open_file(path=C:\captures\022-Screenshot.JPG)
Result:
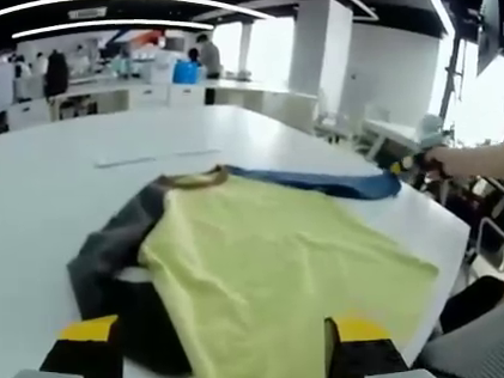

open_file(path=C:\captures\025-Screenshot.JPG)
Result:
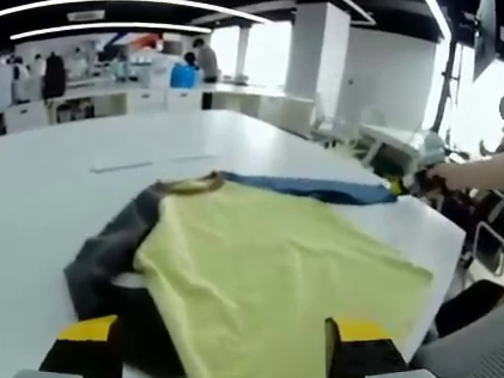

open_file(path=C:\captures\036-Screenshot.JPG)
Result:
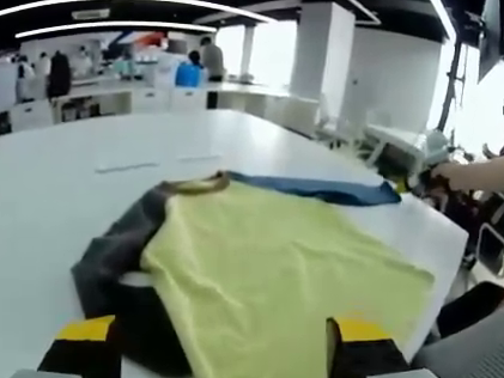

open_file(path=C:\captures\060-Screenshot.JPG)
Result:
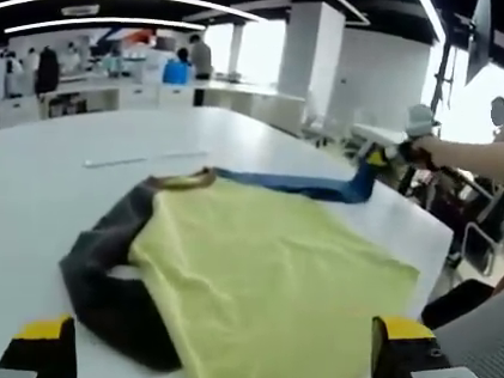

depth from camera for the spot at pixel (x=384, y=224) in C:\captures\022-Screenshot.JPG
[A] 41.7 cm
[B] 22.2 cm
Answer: [A]
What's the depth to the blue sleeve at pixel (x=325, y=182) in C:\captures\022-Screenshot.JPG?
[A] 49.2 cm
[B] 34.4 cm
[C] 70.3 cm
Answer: [A]
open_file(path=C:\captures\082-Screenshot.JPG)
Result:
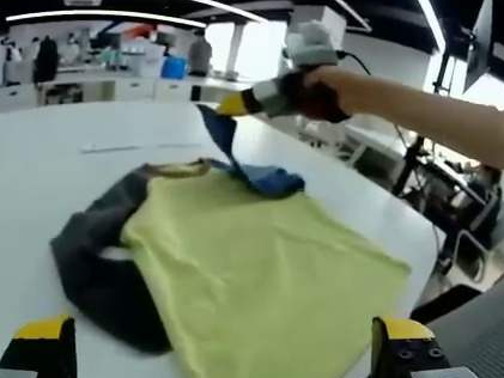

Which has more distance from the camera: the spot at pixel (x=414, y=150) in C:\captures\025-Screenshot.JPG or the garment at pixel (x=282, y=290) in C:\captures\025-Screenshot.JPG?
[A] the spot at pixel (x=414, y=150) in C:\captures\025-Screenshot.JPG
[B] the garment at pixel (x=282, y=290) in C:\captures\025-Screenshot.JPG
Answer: [A]
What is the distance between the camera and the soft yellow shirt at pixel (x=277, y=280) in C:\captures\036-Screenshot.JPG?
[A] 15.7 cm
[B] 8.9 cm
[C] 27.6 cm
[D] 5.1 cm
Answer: [C]
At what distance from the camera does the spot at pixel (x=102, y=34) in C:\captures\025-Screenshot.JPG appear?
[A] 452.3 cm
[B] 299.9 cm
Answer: [A]
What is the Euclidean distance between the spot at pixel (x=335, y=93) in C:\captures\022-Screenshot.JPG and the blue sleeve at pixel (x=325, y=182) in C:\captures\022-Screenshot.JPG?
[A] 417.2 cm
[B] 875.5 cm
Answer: [A]
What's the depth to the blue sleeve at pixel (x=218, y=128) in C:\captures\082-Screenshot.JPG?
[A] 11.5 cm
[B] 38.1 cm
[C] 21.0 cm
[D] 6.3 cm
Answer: [B]
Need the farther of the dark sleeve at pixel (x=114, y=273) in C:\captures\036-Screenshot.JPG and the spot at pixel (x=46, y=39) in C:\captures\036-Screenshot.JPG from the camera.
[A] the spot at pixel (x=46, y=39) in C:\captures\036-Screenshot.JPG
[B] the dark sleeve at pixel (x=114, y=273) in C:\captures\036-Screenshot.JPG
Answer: [A]
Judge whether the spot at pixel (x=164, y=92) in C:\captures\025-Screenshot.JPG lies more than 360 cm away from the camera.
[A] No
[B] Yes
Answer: [A]
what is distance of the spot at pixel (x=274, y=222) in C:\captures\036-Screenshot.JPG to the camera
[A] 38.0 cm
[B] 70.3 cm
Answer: [A]
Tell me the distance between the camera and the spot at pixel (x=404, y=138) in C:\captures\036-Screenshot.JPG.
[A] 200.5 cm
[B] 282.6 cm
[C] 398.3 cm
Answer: [A]
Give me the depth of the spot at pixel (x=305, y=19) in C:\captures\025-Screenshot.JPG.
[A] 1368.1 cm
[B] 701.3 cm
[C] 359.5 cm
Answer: [C]
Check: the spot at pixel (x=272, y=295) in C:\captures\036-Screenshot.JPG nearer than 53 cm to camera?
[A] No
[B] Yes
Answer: [B]
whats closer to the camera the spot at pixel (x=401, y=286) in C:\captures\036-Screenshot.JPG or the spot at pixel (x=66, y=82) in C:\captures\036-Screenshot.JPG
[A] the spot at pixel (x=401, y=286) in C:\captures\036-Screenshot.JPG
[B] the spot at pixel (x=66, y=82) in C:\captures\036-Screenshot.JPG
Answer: [A]
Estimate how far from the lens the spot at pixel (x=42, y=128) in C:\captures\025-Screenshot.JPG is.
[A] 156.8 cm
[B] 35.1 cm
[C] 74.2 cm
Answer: [C]
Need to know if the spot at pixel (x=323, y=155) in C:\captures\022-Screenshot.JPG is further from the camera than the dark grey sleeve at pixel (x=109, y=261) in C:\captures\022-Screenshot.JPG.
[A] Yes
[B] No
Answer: [A]
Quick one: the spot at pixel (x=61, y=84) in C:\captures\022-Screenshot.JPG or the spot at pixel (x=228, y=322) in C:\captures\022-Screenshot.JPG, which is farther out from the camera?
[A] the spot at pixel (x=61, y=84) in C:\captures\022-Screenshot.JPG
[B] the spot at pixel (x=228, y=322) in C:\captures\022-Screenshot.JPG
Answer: [A]
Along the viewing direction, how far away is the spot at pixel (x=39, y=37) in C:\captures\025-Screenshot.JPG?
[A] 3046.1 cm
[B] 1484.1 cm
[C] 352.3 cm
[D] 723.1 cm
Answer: [C]
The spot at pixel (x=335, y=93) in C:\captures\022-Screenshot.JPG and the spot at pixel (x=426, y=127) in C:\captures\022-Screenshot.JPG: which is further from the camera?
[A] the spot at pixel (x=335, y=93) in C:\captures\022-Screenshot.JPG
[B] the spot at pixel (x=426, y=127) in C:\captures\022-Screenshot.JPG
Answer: [A]
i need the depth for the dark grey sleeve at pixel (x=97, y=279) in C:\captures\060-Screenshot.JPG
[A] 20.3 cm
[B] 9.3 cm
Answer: [A]
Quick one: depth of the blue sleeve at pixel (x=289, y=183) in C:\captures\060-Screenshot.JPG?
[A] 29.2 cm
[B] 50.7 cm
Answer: [B]
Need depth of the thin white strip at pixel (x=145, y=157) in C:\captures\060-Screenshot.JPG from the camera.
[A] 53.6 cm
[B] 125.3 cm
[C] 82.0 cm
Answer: [A]
